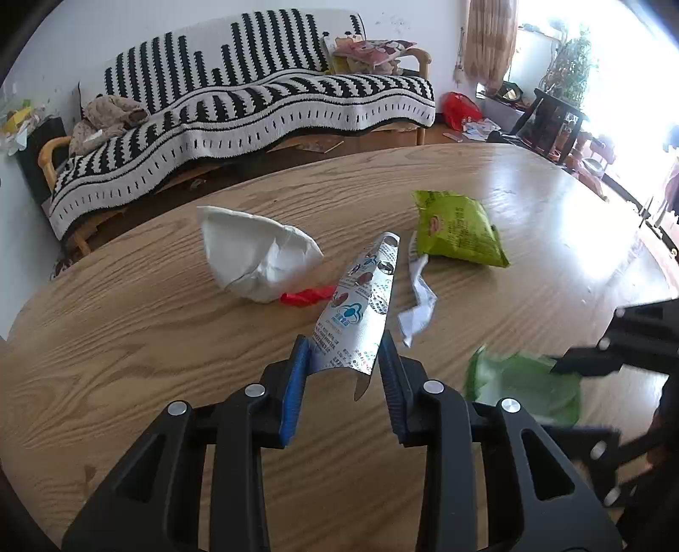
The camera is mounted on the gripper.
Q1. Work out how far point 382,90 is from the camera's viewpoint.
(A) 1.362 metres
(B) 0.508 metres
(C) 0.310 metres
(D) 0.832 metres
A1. (D)

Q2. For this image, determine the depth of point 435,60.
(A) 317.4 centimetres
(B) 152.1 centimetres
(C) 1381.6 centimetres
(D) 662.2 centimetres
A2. (B)

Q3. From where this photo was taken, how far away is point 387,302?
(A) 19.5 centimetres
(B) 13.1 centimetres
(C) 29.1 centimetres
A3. (B)

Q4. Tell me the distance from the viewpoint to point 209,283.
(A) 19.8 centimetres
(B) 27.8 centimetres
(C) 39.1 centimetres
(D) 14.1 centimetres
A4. (A)

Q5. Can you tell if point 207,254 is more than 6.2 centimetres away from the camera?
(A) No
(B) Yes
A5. (B)

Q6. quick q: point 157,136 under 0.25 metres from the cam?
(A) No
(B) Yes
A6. (A)

